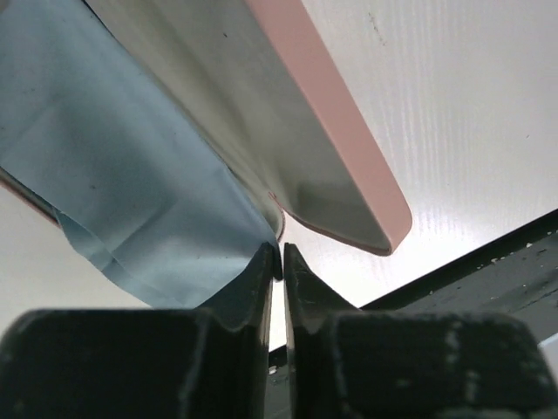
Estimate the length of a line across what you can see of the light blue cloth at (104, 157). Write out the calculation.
Actual size: about 6.8 cm
Opposite edges: (53, 204), (169, 100)
Size in the image = sqrt((169 - 53)^2 + (204 - 100)^2) = 156 px
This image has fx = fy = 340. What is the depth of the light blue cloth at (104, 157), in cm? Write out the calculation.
Distance from the camera = focal length * actual size / size in the image = 340 * 6.8 / 156 = 14.8 cm
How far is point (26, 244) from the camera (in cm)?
15.1
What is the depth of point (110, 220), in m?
0.16
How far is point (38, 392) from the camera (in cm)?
3.0
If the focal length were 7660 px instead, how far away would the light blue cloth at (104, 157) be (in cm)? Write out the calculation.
Distance from the camera = focal length * actual size / size in the image = 7660 * 6.8 / 156 = 333.9 cm
